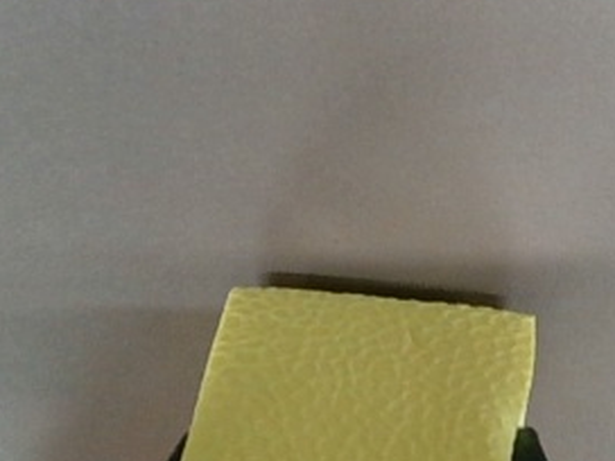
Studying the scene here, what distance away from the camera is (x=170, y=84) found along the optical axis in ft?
0.554

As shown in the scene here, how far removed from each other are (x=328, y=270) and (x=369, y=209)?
0.055 feet

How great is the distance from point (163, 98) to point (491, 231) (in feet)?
0.227

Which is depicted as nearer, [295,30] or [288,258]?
[295,30]

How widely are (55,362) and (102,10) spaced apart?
8.4cm

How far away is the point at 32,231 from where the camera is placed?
19.0 cm

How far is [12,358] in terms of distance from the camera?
20.8cm

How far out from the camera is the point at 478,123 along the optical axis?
6.41 inches

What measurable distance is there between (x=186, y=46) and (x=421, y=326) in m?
0.068

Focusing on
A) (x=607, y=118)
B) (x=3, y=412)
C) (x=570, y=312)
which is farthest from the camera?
(x=3, y=412)

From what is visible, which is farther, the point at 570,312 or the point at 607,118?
the point at 570,312

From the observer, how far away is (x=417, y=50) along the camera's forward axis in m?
0.158

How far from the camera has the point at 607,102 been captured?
157mm

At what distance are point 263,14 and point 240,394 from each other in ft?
0.220

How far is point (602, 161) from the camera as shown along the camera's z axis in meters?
0.163

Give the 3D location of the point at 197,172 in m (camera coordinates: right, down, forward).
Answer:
(-0.021, -0.012, 0.177)

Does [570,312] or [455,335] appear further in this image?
[570,312]

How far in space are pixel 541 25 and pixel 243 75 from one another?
5.6 cm

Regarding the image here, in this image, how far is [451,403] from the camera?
0.472 ft

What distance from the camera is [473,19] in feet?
0.504

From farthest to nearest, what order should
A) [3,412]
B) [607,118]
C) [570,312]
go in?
[3,412]
[570,312]
[607,118]

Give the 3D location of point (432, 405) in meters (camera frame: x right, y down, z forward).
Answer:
(0.021, 0.028, 0.143)

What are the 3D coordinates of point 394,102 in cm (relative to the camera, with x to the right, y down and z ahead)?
(1.7, -2.4, 16.4)
